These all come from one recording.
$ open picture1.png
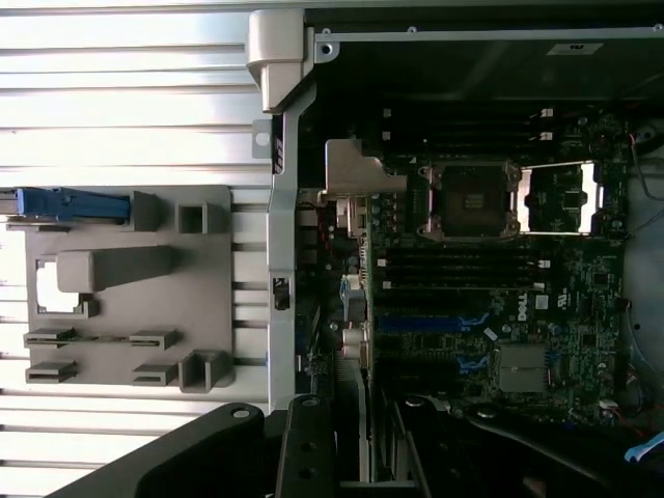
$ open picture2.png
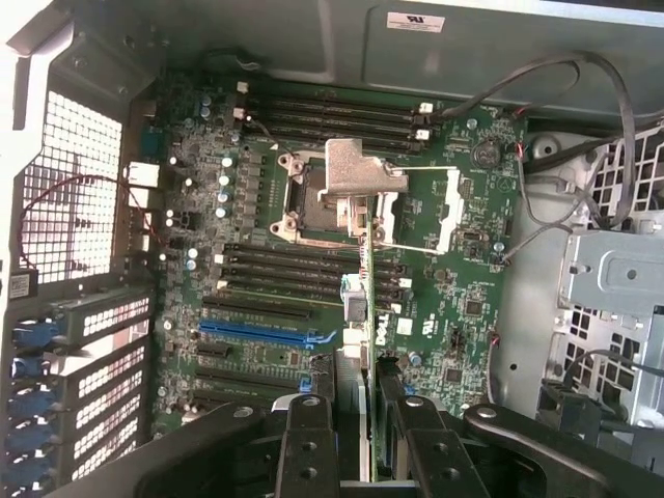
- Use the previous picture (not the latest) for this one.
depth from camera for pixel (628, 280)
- about 15.6in
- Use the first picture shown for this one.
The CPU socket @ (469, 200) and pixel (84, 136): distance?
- about 15.5in
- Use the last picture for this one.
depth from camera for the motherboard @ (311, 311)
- about 13.3in
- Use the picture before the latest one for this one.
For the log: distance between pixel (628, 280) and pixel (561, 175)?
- about 5.0in
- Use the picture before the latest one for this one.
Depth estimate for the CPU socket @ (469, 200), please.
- about 15.0in
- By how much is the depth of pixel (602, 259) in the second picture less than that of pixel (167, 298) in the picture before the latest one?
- 6.7in
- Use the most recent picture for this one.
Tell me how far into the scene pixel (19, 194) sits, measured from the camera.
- about 7.8in
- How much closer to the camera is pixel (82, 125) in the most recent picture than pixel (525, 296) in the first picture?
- 5.0in
